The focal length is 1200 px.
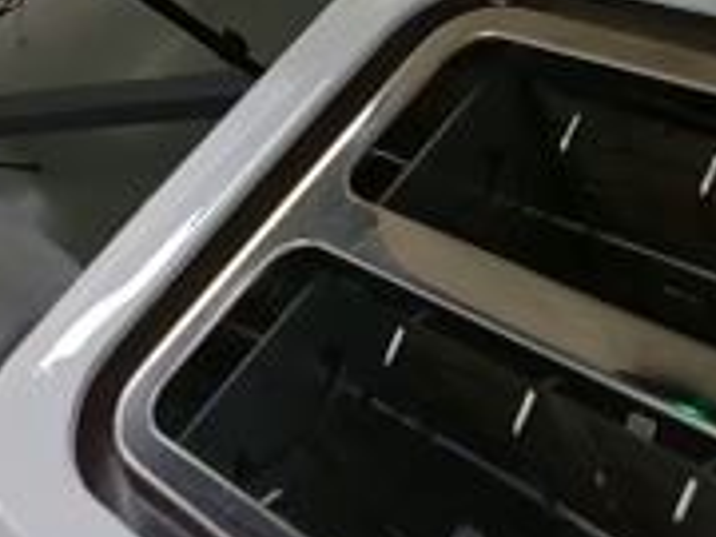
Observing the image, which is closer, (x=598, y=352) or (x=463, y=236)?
(x=598, y=352)

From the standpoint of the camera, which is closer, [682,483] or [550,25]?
[682,483]

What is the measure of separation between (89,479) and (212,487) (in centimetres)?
2.1

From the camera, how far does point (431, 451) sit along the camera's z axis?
0.692 ft

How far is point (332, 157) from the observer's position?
196mm

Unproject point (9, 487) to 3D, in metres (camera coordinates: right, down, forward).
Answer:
(-0.051, 0.032, 0.176)

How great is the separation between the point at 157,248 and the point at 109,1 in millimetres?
2190

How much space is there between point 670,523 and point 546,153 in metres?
0.070

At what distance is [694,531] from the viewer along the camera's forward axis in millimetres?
165

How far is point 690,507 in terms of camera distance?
0.160 meters

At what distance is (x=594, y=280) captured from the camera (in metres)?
0.221

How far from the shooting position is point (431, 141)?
19.9 cm

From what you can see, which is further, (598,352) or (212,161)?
(212,161)

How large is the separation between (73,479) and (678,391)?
84 millimetres

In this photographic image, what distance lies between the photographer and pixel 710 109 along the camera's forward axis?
18.1 centimetres

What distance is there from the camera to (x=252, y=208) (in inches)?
7.64

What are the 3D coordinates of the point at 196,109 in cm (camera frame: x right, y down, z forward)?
(-22.4, -22.2, 166.6)

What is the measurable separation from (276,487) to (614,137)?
80mm

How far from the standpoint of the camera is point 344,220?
7.37 inches

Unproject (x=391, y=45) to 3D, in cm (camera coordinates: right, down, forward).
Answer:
(0.6, -3.8, 20.8)
